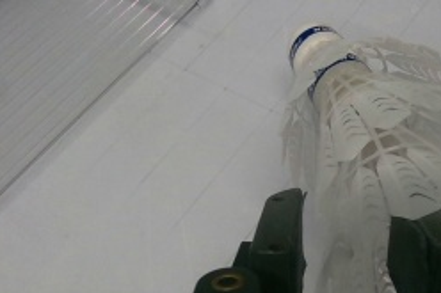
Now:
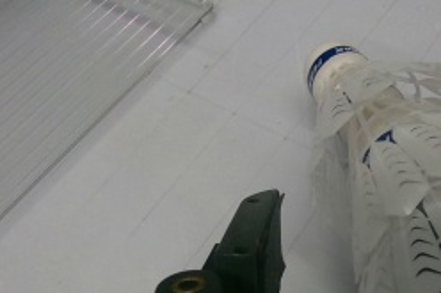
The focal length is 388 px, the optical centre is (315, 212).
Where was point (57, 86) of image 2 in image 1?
[65, 62]
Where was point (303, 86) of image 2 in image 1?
[287, 63]
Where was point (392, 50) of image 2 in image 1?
[370, 32]
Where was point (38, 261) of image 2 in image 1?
[48, 217]
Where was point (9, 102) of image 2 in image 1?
[21, 77]
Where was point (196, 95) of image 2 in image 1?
[191, 71]
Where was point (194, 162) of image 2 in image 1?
[188, 131]
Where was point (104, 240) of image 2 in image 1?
[106, 199]
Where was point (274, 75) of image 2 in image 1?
[263, 54]
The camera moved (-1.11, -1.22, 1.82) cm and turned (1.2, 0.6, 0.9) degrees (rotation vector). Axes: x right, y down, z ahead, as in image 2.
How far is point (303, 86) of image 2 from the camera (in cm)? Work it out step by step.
Same point in image 1: (287, 63)
Lens distortion: small
Without the rotation = (287, 63) rotated by (-1.2, -0.6, -0.9) degrees = (281, 73)
Parallax in x = 281 - 303 = -22 px
Pixels from centre = 281 - 315 = -34 px
Depth = (focal length * move right - pixels from centre * move ahead) / parallax = (388 * (-1.11) - (-34) * 1.82) / (-22) = (-430.68 - (-61.88)) / (-22) = -368.8 / (-22) = 16.8 cm
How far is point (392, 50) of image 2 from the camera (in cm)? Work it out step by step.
Same point in image 1: (370, 32)
Lens distortion: small
Without the rotation = (370, 32) rotated by (-1.2, -0.6, -0.9) degrees = (363, 41)
Parallax in x = 363 - 392 = -29 px
Pixels from centre = 363 - 315 = 48 px
Depth = (focal length * move right - pixels from centre * move ahead) / parallax = (388 * (-1.11) - 48 * 1.82) / (-29) = (-430.68 - 87.36) / (-29) = -518.04 / (-29) = 17.9 cm
